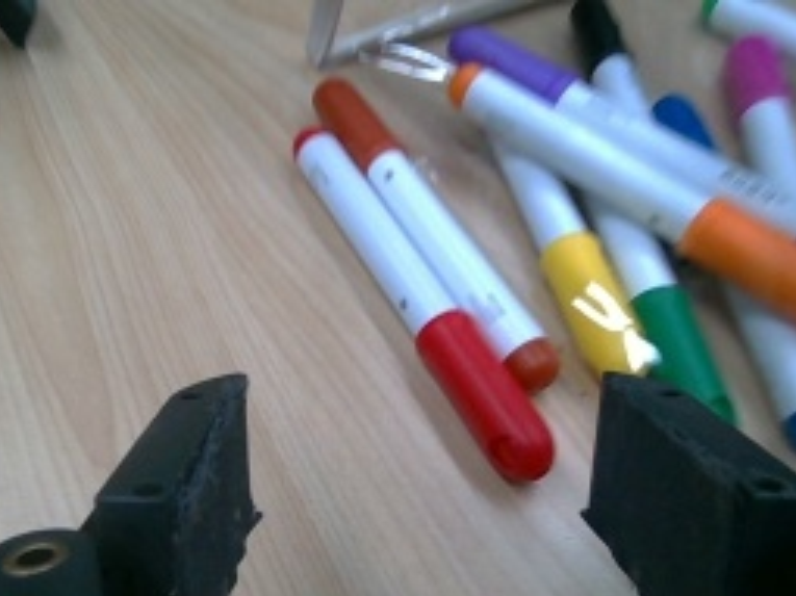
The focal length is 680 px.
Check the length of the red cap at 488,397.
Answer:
5 centimetres.
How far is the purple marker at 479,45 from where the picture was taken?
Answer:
22 centimetres.
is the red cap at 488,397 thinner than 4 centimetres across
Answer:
Yes.
